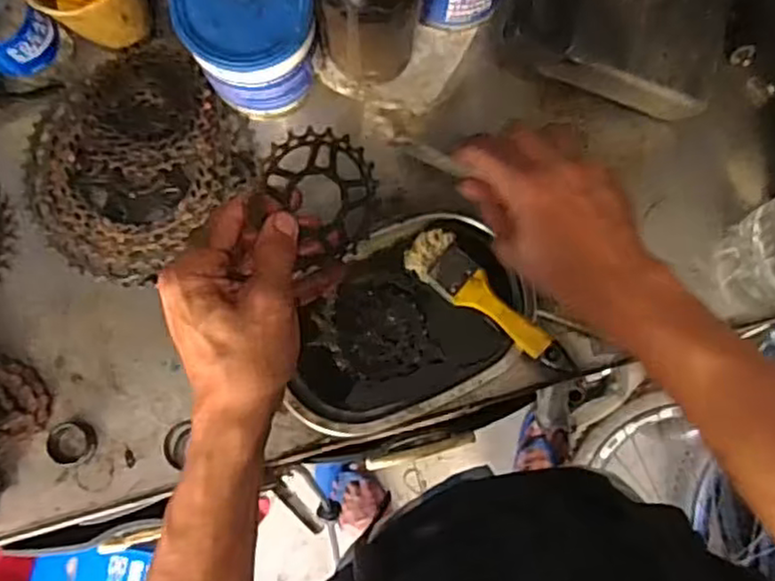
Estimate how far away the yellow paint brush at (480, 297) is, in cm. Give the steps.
Opposite edges: (410, 243), (567, 366)
Physical size parallel to the image plane ≈ 16.3 cm
Apparent size = √((567 − 410)² + (366 − 243)²) = 199 px
Focal length ≈ 700 px
Depth = focal length × physical size ÷ apparent size = 700 × 16.3 ÷ 199 = 57.3 cm
